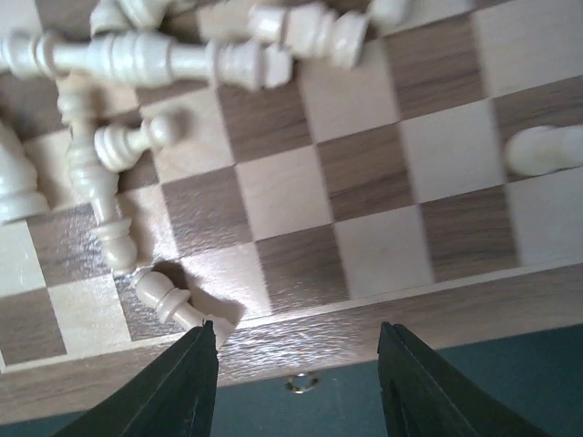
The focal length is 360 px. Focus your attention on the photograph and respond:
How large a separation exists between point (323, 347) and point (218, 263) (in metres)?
0.052

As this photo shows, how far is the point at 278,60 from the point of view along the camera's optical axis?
0.115 metres

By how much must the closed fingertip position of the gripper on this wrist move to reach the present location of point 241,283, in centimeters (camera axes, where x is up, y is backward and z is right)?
(0.8, -4.3, -2.1)

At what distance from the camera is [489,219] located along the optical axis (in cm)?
12.5

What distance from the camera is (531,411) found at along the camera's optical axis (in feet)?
0.505

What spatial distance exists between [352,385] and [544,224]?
0.103m

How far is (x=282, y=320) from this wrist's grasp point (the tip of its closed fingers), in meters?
0.043

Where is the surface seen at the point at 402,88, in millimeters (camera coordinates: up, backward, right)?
(45, -123, 40)

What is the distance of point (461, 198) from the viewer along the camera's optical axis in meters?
0.125

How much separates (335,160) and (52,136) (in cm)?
11.2

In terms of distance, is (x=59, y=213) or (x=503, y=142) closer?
(x=503, y=142)

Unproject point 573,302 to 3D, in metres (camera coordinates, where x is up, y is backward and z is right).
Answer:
(-0.029, -0.124, 0.101)

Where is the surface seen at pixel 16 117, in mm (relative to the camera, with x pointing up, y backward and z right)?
(41, -141, -108)

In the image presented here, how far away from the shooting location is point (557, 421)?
6.04 inches

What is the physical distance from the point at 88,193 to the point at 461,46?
0.458 feet

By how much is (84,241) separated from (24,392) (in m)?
0.076

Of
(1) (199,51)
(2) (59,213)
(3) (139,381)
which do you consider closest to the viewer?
(3) (139,381)

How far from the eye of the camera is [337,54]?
0.112 metres

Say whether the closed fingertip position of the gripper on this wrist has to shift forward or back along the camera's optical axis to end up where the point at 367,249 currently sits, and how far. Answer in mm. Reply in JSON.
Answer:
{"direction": "forward", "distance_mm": 36}

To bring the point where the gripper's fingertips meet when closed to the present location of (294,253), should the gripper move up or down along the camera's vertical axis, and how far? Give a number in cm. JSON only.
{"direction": "up", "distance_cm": 2.0}

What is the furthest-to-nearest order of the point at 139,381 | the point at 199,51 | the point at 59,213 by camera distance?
the point at 59,213
the point at 199,51
the point at 139,381

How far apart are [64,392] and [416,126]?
18.1 cm

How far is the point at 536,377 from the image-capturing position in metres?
0.152

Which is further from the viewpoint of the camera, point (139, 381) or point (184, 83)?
point (184, 83)

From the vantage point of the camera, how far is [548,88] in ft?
0.386

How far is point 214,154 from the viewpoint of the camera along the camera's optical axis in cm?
13.4
